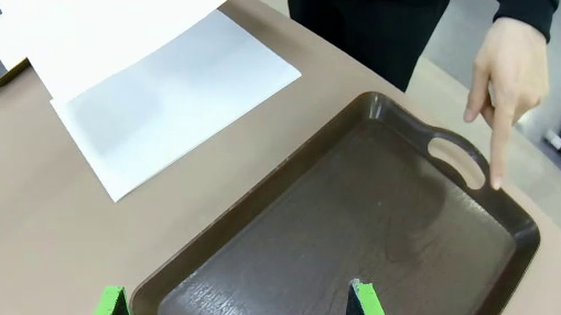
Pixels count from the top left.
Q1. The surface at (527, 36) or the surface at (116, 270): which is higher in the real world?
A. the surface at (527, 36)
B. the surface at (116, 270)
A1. A. the surface at (527, 36)

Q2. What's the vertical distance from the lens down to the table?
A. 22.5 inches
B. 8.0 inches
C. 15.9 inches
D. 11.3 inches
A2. C. 15.9 inches

